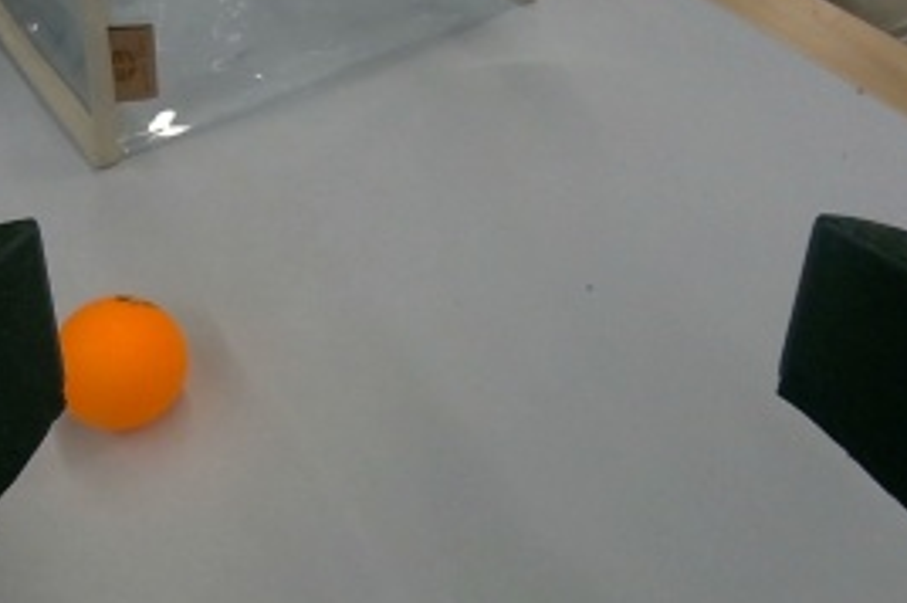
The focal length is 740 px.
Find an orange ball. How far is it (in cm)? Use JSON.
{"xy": [123, 340], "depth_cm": 21.0}
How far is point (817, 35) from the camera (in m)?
0.421
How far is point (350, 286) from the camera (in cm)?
26.9
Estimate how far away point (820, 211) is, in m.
0.301
